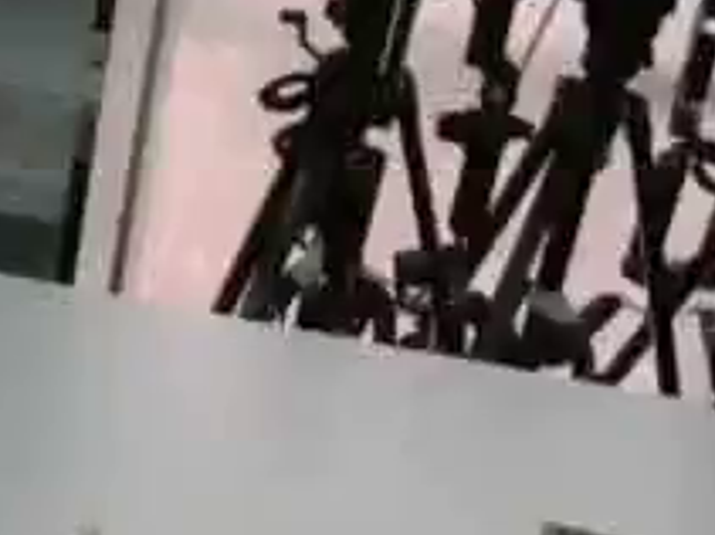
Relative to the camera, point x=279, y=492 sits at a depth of 17.2 in.
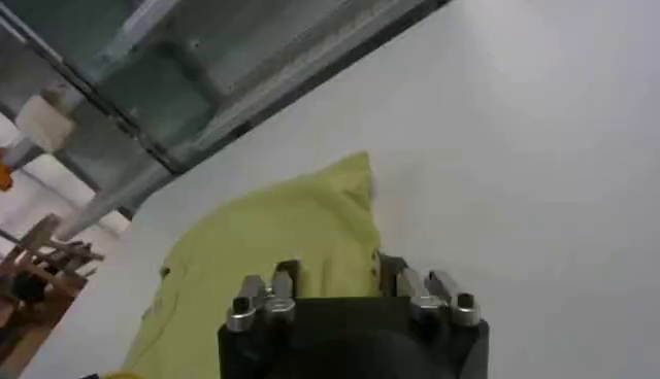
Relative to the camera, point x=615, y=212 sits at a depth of 6.4 in.
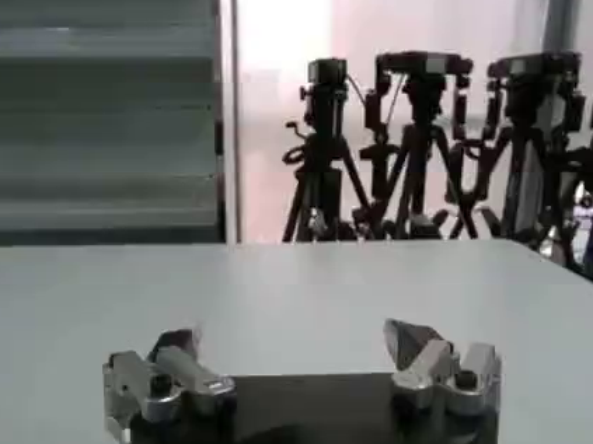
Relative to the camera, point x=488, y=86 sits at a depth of 53.4 in.
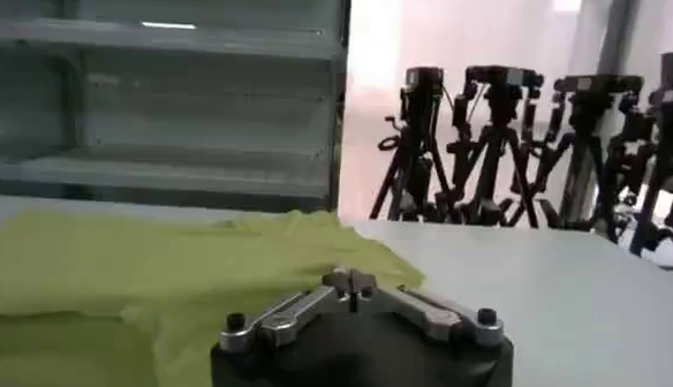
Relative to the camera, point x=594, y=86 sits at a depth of 44.0 in.
